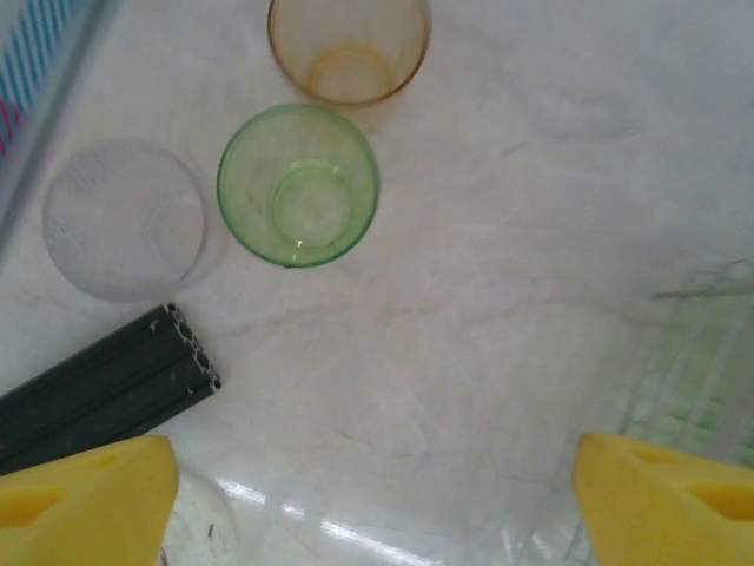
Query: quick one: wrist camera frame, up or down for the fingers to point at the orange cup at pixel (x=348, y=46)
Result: Up
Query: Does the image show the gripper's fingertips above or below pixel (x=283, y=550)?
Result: Above
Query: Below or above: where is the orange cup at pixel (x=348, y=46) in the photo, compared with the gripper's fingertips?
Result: Above
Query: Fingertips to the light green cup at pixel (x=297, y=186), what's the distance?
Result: Approximately 21.8 cm
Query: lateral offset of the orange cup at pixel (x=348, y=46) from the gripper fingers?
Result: 1.4 cm left
